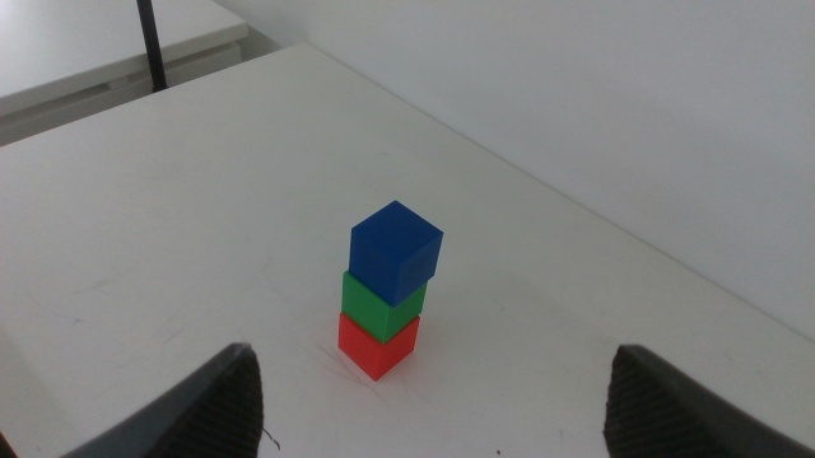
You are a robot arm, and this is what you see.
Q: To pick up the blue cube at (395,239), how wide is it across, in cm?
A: Roughly 7.1 centimeters.
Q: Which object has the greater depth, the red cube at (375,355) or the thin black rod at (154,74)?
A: The thin black rod.
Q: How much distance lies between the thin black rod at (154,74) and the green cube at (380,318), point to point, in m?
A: Roughly 0.560 meters.
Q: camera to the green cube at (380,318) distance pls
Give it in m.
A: Roughly 0.461 meters.
